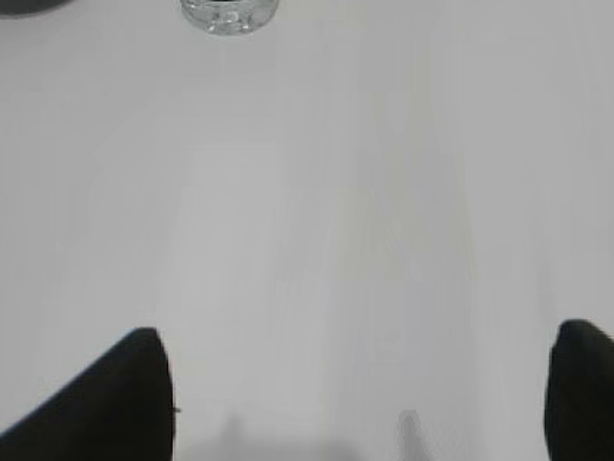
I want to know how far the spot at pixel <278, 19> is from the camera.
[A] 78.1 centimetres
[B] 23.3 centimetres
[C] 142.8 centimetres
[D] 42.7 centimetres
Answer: [D] 42.7 centimetres
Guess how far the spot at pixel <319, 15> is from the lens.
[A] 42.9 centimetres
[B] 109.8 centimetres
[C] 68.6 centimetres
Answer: [A] 42.9 centimetres
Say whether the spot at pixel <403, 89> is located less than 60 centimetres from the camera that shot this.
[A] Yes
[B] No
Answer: [A] Yes
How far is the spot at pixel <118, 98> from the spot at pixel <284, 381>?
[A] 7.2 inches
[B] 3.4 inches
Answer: [A] 7.2 inches
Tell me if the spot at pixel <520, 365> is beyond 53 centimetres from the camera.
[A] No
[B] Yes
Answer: [A] No
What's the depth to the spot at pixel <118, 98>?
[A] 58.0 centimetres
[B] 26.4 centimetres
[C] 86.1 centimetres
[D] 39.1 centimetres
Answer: [D] 39.1 centimetres
